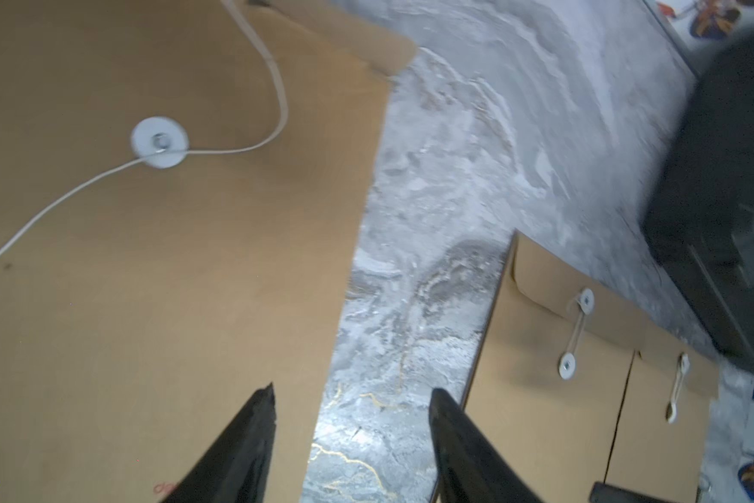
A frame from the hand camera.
1. What lateral offset do the fingertips have to make up to be aligned with the disc at column 159, row 142? Roughly is fine.
101 millimetres to the left, more or less.
2. How far forward, along the gripper's axis, is the disc at column 159, row 142 from the tips of the jaws? Roughly is fine.
95 millimetres.
